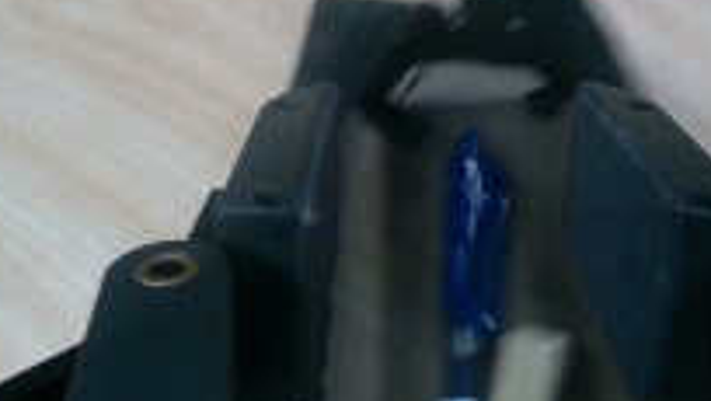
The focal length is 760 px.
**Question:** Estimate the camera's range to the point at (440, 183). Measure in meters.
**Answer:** about 0.217 m

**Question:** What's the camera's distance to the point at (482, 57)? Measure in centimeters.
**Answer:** about 17.9 cm

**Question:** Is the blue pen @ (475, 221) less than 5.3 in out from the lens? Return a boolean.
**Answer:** false

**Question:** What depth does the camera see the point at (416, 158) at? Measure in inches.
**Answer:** about 8.7 in

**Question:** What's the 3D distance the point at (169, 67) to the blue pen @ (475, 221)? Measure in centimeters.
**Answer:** about 12.1 cm

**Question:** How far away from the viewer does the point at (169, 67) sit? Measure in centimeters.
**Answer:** about 25.9 cm

